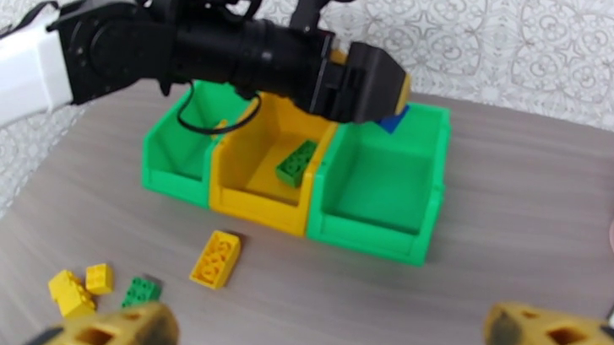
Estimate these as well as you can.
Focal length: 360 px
Operator: Which direction, right or left, takes the gripper closer to the yellow bin @ <254, 145>?
Robot: left
Operator: Keeping the yellow bin @ <254, 145> where it is, which way must the green bin @ <378, 180> be moved to reach it, right or left?
Robot: left
Operator: Would the yellow lego @ <216, 261> need to travel left to come in line with the gripper, which stays still? Answer yes or no.
Robot: no
Operator: gripper close to the green lego @ <291, 169>: should it move right or left to line up?
Robot: left
Operator: in the photo, does the yellow lego @ <216, 261> have to go down or up to get to the green lego @ <291, 169>?
Robot: up
Operator: Is advancing the gripper 20 cm enough to take its fingertips past the green lego @ <291, 169>? Answer yes or no.
Robot: no
